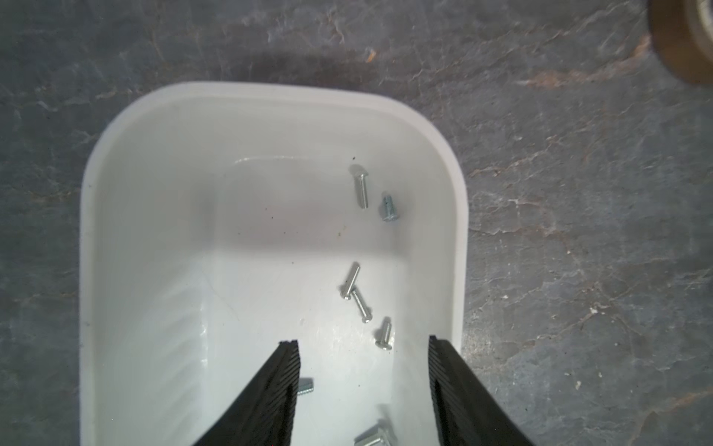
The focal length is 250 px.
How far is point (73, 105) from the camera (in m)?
0.159
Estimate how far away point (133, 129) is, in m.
0.102
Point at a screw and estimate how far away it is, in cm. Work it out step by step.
Pixel: (355, 291)
Opposite edges: (354, 287), (368, 321)
Apparent size = sqrt((368 - 354)^2 + (321 - 287)^2) = 37 px
Actual size ≈ 2.4 cm
Distance from the camera = focal length * actual size / apparent size = 250 * 2.4 / 37 = 16.2 cm
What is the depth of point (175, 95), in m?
0.101
